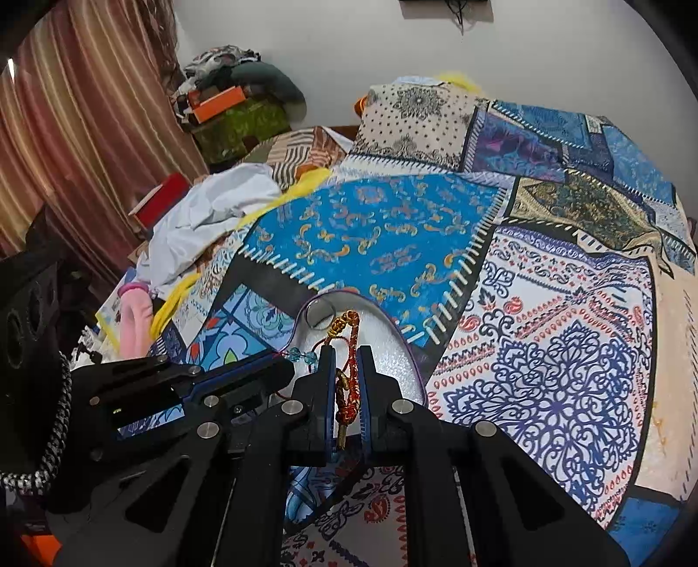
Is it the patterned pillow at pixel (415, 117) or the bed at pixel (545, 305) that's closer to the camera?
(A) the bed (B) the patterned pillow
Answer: A
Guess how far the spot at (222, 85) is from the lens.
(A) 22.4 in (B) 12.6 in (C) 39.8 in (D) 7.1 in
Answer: C
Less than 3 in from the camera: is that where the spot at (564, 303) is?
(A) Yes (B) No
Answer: B
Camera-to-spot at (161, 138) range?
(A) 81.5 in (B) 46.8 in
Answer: B
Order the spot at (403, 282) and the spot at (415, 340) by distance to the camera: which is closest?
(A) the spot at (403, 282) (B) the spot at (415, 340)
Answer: B
